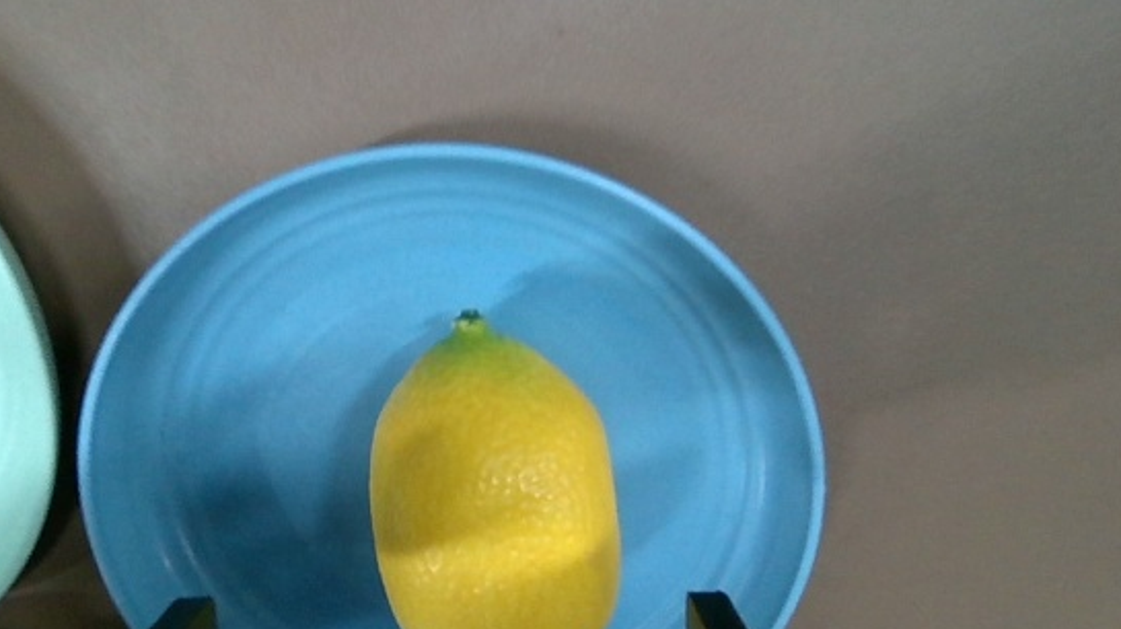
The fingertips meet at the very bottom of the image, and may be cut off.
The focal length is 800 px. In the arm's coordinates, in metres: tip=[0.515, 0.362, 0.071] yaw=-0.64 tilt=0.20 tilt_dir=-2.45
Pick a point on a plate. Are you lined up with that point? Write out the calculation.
Plate: at (258, 352)
Spot straight below the gripper: (458, 580)
Error right in the image ≈ -0.057 m
Error up in the image ≈ 0.033 m
Image right, in the arm's axes = (cos(yaw), sin(yaw)) = (cos(-0.64), sin(-0.64)) = (0.802, -0.597)
Image up, in the arm's axes = (-sin(yaw), cos(yaw)) = (0.597, 0.802)
Move = error right × image right + error up × image up = -0.057 × (0.802, -0.597) + 0.033 × (0.597, 0.802) = (-0.026, 0.060) m
Goal = tip + move = (0.515, 0.362) + (-0.026, 0.060) = (0.489, 0.422) m
Distance to move = √((-0.026)² + 0.060²) = 0.065 m
Lined up (within 0.02 m)? 0.065 ≥ 0.02, so no
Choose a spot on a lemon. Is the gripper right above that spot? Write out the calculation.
Lemon: at (490, 461)
Spot straight below the gripper: (458, 580)
Error right in the image ≈ 0.007 m
Error up in the image ≈ 0.024 m
Image right, in the arm's axes = (cos(yaw), sin(yaw)) = (cos(-0.64), sin(-0.64)) = (0.802, -0.597)
Image up, in the arm's axes = (-sin(yaw), cos(yaw)) = (0.597, 0.802)
Move = error right × image right + error up × image up = 0.007 × (0.802, -0.597) + 0.024 × (0.597, 0.802) = (0.020, 0.015) m
Goal = tip + move = (0.515, 0.362) + (0.020, 0.015) = (0.535, 0.377) m
Distance to move = √(0.020² + 0.015²) = 0.025 m
Lined up (within 0.02 m)? 0.025 ≥ 0.02, so no
